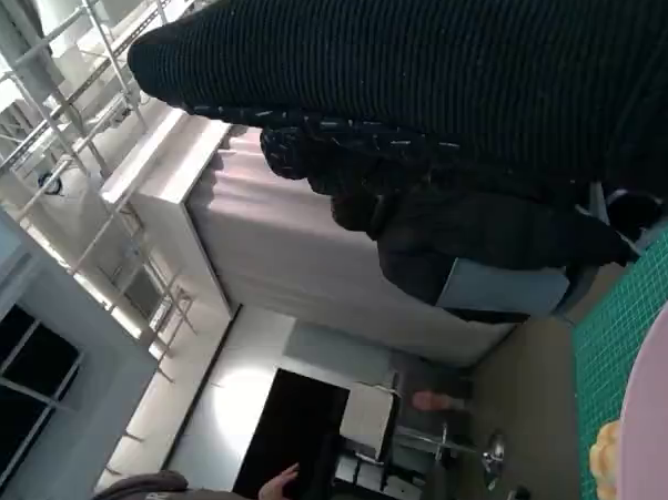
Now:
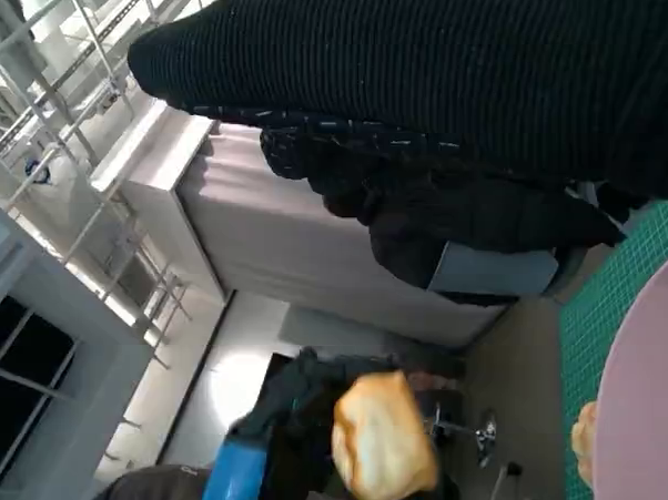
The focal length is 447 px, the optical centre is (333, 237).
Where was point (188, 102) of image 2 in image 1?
on the gripper
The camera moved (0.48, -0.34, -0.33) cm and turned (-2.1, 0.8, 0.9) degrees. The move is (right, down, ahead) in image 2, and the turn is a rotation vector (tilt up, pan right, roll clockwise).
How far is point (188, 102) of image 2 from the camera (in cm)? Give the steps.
In image 1: it moves with the camera, so can't triangulate
Estimated depth ≈ 7.3 cm
